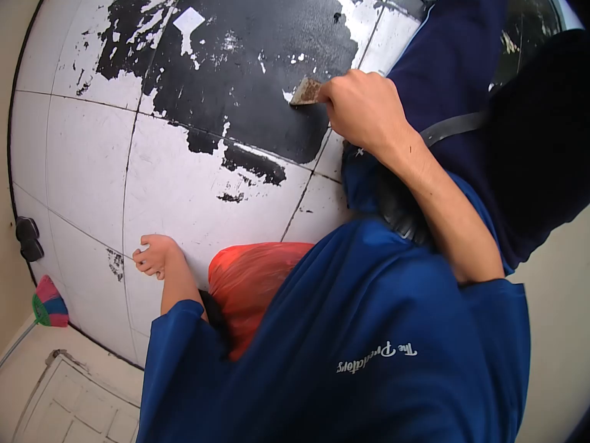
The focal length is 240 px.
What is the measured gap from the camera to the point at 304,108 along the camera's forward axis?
0.397 meters

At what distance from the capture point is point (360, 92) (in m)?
0.202

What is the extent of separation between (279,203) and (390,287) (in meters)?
0.315

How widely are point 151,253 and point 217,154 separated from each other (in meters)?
0.296

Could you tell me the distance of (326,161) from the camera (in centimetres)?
44.4

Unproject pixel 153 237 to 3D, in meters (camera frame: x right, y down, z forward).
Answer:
(-0.339, 0.040, 0.492)

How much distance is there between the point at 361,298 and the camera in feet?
0.642

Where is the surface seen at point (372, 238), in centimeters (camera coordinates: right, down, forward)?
(9.1, 1.9, 26.7)

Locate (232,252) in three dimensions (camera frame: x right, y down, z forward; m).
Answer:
(-0.134, 0.067, 0.491)

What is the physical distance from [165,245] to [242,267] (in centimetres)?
20.7

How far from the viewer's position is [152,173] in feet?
1.486

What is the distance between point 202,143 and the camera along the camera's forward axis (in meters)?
0.424

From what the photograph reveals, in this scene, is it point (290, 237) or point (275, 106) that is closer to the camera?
point (275, 106)

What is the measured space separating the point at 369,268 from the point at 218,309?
29.6cm

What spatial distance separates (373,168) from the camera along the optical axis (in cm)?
30.2

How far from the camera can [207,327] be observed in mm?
296

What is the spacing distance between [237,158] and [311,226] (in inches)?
8.18

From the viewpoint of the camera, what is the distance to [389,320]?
17.9 cm

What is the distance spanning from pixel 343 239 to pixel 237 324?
0.734 feet
